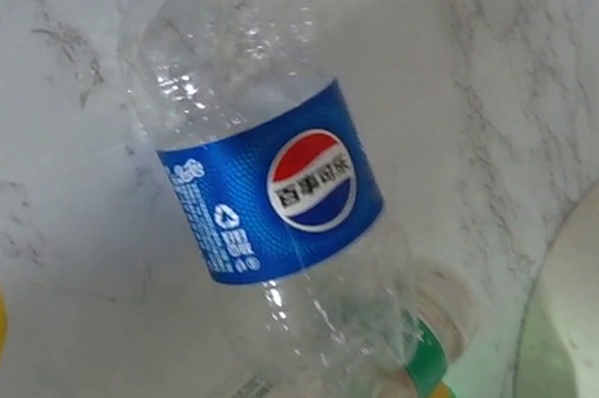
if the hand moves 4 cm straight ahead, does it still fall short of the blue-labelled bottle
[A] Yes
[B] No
A
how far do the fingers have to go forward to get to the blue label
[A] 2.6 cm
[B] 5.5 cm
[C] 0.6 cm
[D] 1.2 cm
B
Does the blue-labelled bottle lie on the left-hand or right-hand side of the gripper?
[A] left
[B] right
A
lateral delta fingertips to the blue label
0.7 cm left
